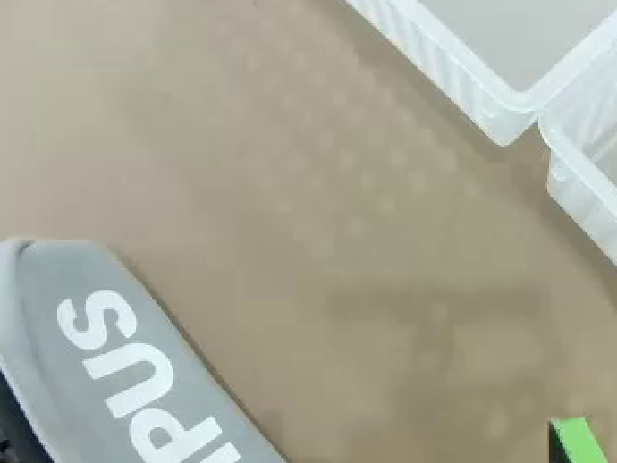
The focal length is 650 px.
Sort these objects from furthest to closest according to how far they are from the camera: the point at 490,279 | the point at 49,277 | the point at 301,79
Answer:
1. the point at 301,79
2. the point at 490,279
3. the point at 49,277

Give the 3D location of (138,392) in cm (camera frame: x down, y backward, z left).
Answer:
(5.5, -21.7, 6.0)

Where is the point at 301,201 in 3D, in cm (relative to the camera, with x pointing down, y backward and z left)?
(-1.2, -25.8, 0.3)

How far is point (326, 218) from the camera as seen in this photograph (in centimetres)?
25.5

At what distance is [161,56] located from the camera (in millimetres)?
284

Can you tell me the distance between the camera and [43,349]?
0.631 feet

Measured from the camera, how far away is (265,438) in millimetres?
243

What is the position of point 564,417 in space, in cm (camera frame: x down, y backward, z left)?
(6.9, -22.2, -9.5)

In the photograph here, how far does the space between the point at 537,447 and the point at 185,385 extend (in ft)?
0.438

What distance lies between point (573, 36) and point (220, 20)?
15.2cm

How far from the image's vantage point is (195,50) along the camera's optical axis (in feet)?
0.921

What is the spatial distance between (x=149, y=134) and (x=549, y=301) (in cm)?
18.0

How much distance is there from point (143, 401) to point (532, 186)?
0.539 ft

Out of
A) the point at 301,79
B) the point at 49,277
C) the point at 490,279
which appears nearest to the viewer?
the point at 49,277

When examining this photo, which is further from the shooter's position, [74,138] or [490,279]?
[74,138]

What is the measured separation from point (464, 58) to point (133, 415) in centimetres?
15.5

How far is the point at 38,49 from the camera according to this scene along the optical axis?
0.300 metres

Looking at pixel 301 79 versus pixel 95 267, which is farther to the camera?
pixel 301 79

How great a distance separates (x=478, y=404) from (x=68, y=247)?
163mm

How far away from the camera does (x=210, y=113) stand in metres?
0.273

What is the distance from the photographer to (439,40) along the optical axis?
18.3 centimetres

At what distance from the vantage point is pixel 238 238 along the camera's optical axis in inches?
10.25

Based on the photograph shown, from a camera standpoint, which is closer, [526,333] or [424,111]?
[526,333]
